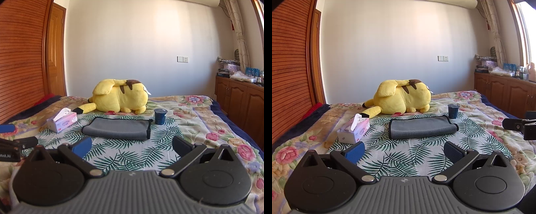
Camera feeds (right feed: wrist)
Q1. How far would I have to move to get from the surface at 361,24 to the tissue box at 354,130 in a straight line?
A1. 1747mm

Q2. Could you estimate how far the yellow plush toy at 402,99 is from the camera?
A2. 784mm

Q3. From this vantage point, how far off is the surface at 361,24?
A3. 1378mm

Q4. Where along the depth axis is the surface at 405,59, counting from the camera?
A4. 1653mm

